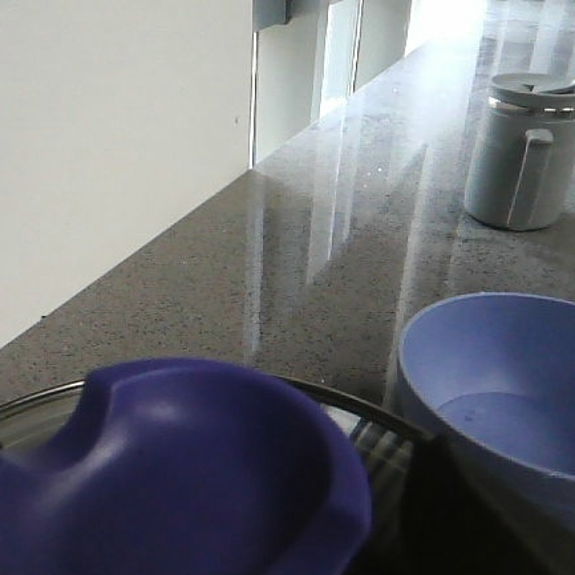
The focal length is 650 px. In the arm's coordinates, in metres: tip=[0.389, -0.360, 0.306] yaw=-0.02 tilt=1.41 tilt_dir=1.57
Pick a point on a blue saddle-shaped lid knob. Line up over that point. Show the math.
Blue saddle-shaped lid knob: at (193, 505)
Spot straight below the gripper: (208, 478)
Offset right in the image ≈ -0.003 m
Offset up in the image ≈ -0.013 m
Image right, in the arm's axes = (cos(yaw), sin(yaw)) = (cos(-0.02), sin(-0.02)) = (1.000, -0.020)
Image up, in the arm's axes = (-sin(yaw), cos(yaw)) = (0.020, 1.000)
Move = offset right × image right + offset up × image up = -0.003 × (1.000, -0.020) + (-0.013) × (0.020, 1.000) = (-0.003, -0.013) m
New position = tip + move = (0.389, -0.360) + (-0.003, -0.013) = (0.386, -0.373) m
Length of the move = √((-0.003)² + (-0.013)²) = 0.013 m
Already lined up (within 0.02 m)? 0.013 < 0.02, so yes
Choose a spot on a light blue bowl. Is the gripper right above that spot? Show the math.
Light blue bowl: at (523, 377)
Spot straight below the gripper: (208, 478)
Offset right in the image ≈ 0.182 m
Offset up in the image ≈ 0.232 m
Image right, in the arm's axes = (cos(yaw), sin(yaw)) = (cos(-0.02), sin(-0.02)) = (1.000, -0.020)
Image up, in the arm's axes = (-sin(yaw), cos(yaw)) = (0.020, 1.000)
Move = offset right × image right + offset up × image up = 0.182 × (1.000, -0.020) + 0.232 × (0.020, 1.000) = (0.187, 0.228) m
New position = tip + move = (0.389, -0.360) + (0.187, 0.228) = (0.576, -0.132) m
Length of the move = √(0.187² + 0.228²) = 0.295 m
Lined up (within 0.02 m)? 0.295 ≥ 0.02, so no
